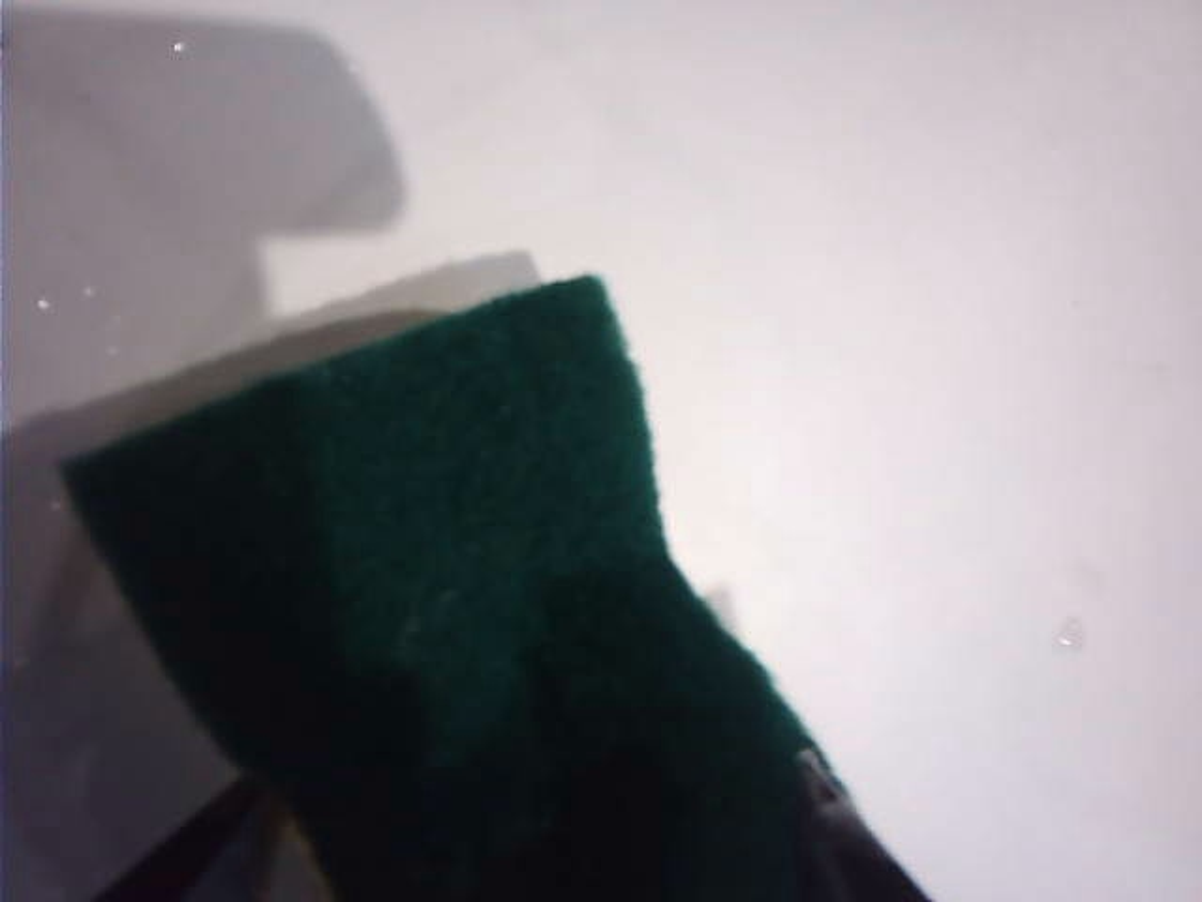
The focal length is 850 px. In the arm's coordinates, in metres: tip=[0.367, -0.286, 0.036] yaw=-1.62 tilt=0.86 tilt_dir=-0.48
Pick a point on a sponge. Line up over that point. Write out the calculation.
Sponge: pixel (389, 562)
Going straight down, the gripper lands at: (446, 761)
Gap right in the image ≈ -0.015 m
Gap up in the image ≈ 0.025 m
Image right, in the arm's axes = (cos(yaw), sin(yaw)) = (cos(-1.62), sin(-1.62)) = (-0.049, -0.999)
Image up, in the arm's axes = (-sin(yaw), cos(yaw)) = (0.999, -0.049)
Move = gap right × image right + gap up × image up = -0.015 × (-0.049, -0.999) + 0.025 × (0.999, -0.049) = (0.026, 0.014) m
Goal = tip + move = (0.367, -0.286) + (0.026, 0.014) = (0.393, -0.272) m
Distance to move = √(0.026² + 0.014²) = 0.030 m
Lined up before moving (within 0.02 m)? 0.030 ≥ 0.02, so no
